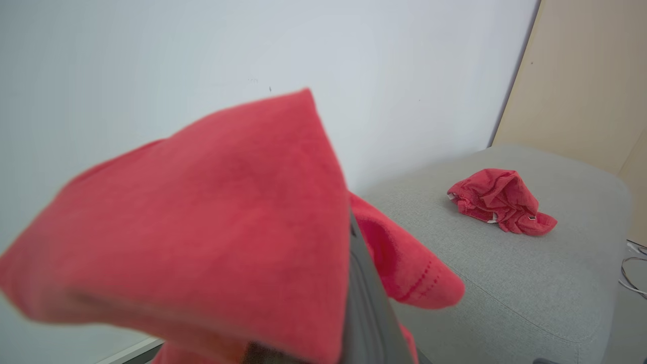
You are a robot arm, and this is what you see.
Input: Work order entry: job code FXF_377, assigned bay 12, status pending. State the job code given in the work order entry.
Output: The job code is FXF_377.
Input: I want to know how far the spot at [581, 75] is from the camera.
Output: 94.5cm.
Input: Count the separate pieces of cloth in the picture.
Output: Two pieces.
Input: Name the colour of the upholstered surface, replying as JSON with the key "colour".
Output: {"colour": "grey"}
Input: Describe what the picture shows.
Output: A red cloth is held up close to the camera by a dark gripper, while another red cloth lies crumpled on a grey upholstered surface beside a pale wall.
